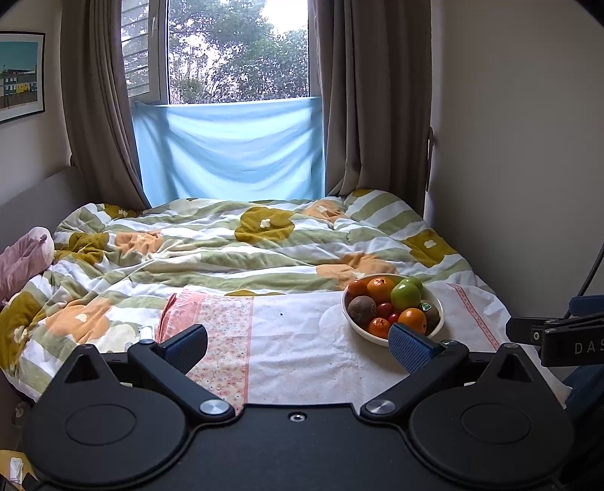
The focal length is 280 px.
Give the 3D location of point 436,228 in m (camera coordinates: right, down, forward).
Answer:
(0.804, -0.195, 1.486)

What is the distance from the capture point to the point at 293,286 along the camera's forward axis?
90.1 centimetres

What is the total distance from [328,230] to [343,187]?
47.4 cm

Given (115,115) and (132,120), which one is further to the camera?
(132,120)

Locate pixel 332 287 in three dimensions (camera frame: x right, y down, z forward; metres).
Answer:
(0.109, 0.082, 0.891)

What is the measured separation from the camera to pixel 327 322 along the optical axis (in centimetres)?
51.8

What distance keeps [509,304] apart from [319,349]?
953 millimetres

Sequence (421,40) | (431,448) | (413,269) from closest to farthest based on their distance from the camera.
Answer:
(431,448)
(413,269)
(421,40)

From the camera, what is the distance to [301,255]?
3.453 feet

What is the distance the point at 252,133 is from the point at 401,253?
1.12m

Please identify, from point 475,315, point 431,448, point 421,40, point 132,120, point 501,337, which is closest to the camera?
point 431,448

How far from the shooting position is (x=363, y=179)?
55.23 inches

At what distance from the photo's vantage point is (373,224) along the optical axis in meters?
1.29

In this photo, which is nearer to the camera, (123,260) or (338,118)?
(123,260)

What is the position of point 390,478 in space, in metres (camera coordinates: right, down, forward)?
(0.018, 0.041, 0.040)

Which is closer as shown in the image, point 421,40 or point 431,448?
point 431,448

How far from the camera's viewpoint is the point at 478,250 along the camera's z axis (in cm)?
112.5

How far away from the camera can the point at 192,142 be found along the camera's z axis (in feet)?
5.00

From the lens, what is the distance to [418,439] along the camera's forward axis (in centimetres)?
4.8

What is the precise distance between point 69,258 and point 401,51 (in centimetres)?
189.9

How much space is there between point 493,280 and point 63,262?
5.991 feet

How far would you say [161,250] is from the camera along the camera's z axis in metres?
1.09

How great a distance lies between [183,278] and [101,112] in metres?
1.15
